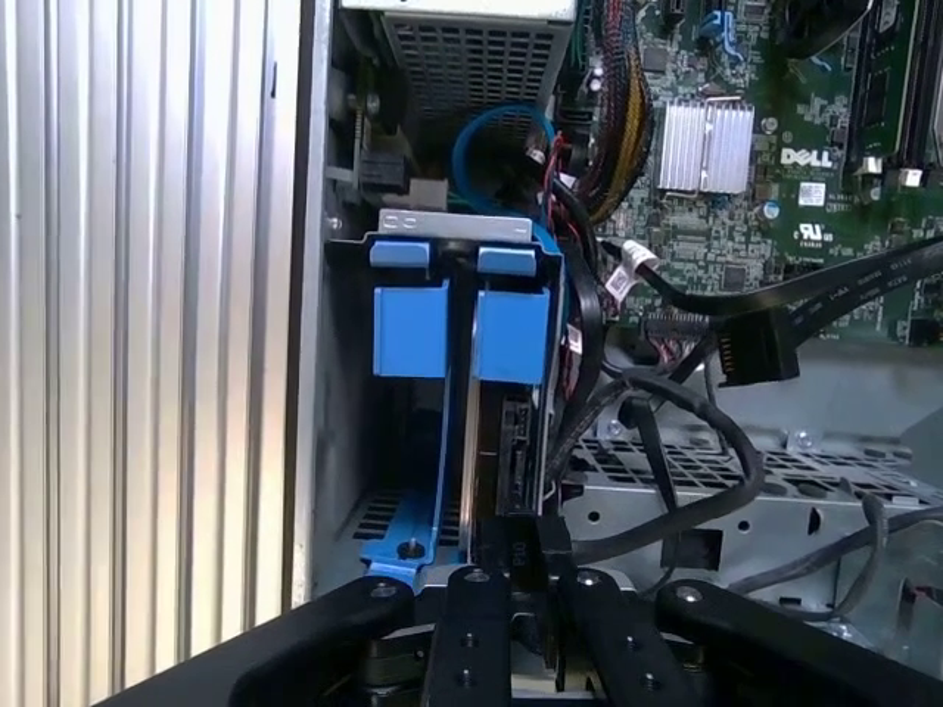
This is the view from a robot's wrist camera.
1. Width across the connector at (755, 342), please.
The connector at (755, 342) is approximately 14 millimeters in width.
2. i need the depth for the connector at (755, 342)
The z-distance from the camera to the connector at (755, 342) is 111 millimeters.
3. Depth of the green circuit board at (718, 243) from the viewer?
The distance between the lens and the green circuit board at (718, 243) is 298 millimeters.
